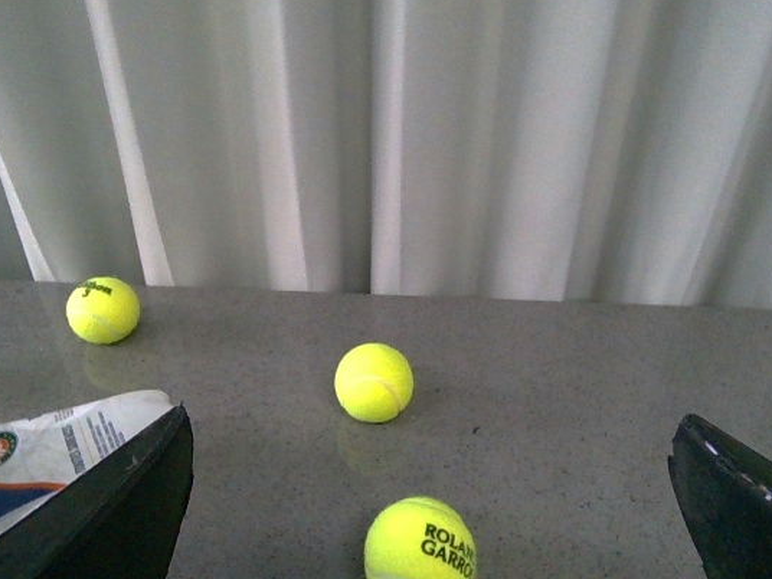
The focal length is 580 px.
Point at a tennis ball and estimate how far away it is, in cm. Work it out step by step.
Location: (418, 555)
Edges: (363, 558), (476, 558)
Apparent size = 476 - 363 = 113 px
Physical size ≈ 6.7 cm
Depth = focal length × physical size / apparent size = 580 × 6.7 / 113 = 34.4 cm
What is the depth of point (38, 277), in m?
0.73
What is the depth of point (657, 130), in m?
0.62
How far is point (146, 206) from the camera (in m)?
0.65
